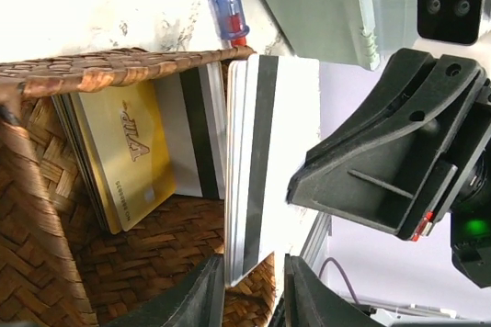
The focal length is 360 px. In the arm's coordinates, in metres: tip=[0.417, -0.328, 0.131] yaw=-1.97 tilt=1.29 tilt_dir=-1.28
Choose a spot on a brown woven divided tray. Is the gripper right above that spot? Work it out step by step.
Brown woven divided tray: at (45, 259)
Going straight down, the gripper lands at: (250, 262)
Offset right in the image ≈ -0.063 m
Offset up in the image ≈ 0.017 m
Image right, in the arm's axes = (cos(yaw), sin(yaw)) = (cos(-1.97), sin(-1.97)) = (-0.389, -0.921)
Image up, in the arm's axes = (-sin(yaw), cos(yaw)) = (0.921, -0.389)
Move = offset right × image right + offset up × image up = -0.063 × (-0.389, -0.921) + 0.017 × (0.921, -0.389) = (0.040, 0.051) m
New position = tip + move = (0.417, -0.328) + (0.040, 0.051) = (0.457, -0.277) m
Length of the move = √(0.040² + 0.051²) = 0.065 m
Lined up (within 0.02 m)? 0.065 ≥ 0.02, so no
